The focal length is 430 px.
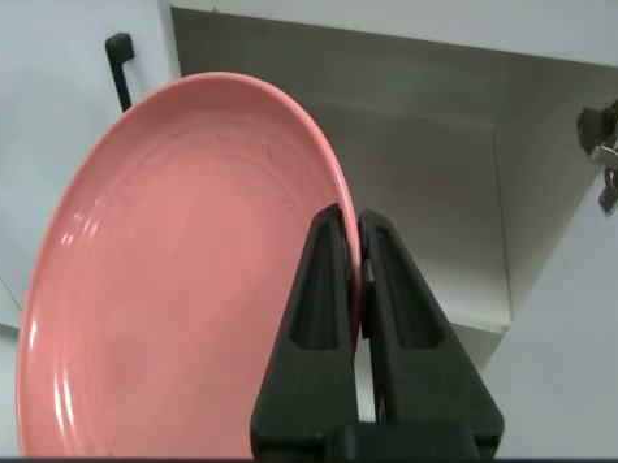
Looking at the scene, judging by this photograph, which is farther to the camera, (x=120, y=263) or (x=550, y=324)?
(x=550, y=324)

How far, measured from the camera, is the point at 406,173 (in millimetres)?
695

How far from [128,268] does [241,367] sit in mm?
73

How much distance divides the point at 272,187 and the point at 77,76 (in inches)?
13.74

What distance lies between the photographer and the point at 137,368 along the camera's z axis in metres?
0.177

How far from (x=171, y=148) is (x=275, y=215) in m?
0.059

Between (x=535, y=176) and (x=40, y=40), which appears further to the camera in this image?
(x=535, y=176)

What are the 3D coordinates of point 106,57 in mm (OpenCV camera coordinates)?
(-181, -155, 381)

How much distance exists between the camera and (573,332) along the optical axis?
0.337 m

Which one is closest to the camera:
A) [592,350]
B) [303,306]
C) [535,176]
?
[303,306]

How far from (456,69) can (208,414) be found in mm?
745

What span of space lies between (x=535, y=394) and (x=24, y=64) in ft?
1.903

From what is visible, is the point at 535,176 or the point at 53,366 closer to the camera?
the point at 53,366

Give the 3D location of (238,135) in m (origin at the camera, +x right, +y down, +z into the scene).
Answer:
(-0.027, -0.037, 0.164)

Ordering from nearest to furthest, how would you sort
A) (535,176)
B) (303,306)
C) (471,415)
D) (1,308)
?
(471,415)
(303,306)
(535,176)
(1,308)

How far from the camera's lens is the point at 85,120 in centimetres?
43.5

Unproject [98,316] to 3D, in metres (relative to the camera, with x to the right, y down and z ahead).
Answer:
(-0.094, 0.038, 0.189)

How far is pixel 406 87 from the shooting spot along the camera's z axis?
0.794 metres

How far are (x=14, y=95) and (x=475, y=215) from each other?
590 mm

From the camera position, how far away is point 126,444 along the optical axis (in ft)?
0.543

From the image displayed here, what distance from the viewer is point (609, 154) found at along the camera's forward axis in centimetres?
30.6

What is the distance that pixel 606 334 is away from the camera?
0.964 ft

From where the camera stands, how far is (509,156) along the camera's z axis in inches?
25.62
